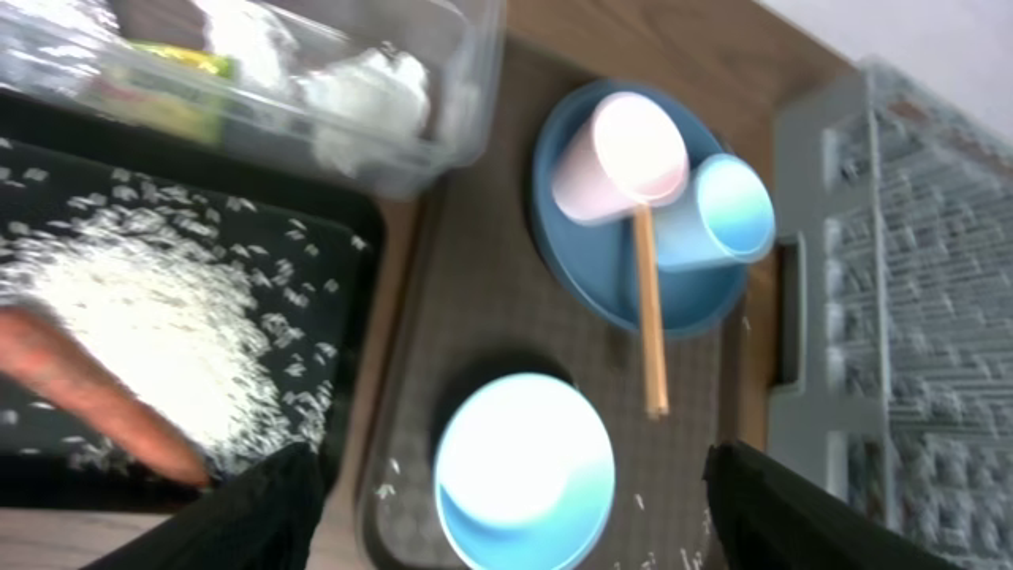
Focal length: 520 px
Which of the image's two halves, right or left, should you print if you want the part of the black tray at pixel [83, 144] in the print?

left

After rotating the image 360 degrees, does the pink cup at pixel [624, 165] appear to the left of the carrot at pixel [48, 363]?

no

